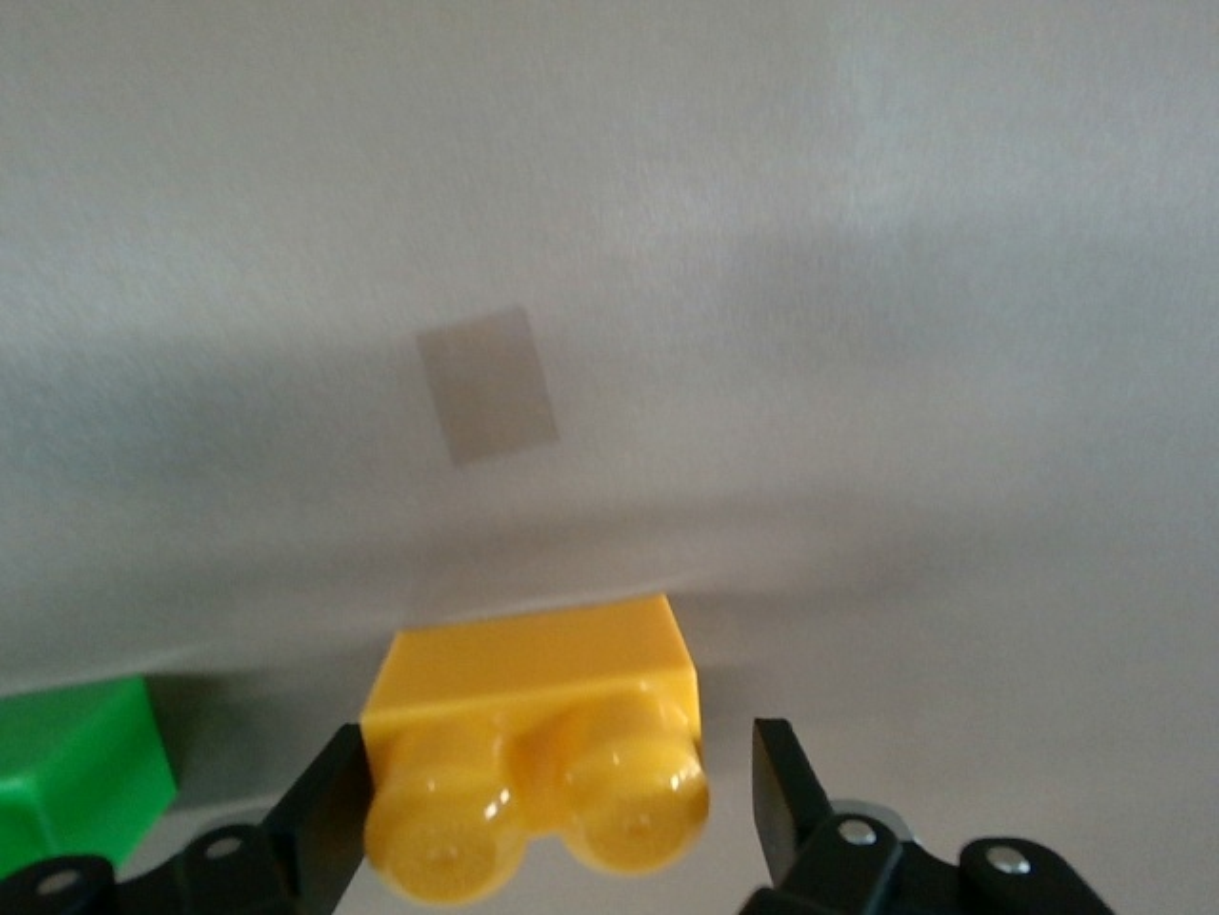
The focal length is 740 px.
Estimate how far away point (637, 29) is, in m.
0.15
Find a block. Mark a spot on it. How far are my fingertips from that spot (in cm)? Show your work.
Where the fingertips would meet: pixel (569, 745), depth ≈ 16.4 cm
Block: pixel (515, 729), depth ≈ 13.8 cm
Ahead = object depth − fingertip depth = 13.8 − 16.4 = -2.6 cm
Right of the fingertips ≈ -0.8 cm
Down from the fingertips ≈ -1.3 cm
Total distance = √(ahead² + right² + down²) = √((-2.6)² + (-0.8)² + (-1.3)²) = 3.0 cm
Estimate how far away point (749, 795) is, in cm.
18.5
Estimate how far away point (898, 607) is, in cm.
18.0
